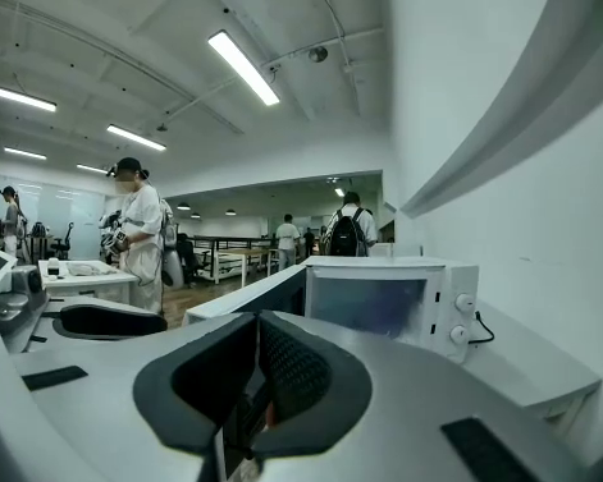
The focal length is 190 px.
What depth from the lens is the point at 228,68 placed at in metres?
1.88

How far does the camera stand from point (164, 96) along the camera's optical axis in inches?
88.36

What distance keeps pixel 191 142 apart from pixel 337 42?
4194 millimetres

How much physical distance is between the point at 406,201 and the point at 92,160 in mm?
7842

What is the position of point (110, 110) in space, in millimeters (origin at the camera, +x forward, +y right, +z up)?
(2137, -3694, 2564)

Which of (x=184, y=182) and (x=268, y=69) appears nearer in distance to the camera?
(x=268, y=69)

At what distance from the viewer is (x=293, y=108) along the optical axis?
2.86 metres

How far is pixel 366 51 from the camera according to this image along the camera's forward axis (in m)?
1.54

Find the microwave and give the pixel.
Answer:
(383, 303)

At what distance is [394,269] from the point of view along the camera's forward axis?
44.6 cm

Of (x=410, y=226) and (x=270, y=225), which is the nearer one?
(x=410, y=226)

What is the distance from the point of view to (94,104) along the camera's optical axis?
1781 millimetres

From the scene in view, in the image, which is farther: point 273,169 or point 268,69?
point 273,169

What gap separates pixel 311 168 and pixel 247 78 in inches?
70.72

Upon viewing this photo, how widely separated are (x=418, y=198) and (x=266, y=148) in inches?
107.71

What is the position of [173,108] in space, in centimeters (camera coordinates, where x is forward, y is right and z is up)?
(260.6, -233.0, 250.9)

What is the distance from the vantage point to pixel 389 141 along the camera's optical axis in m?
2.73

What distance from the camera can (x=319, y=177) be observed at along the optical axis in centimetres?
317.2
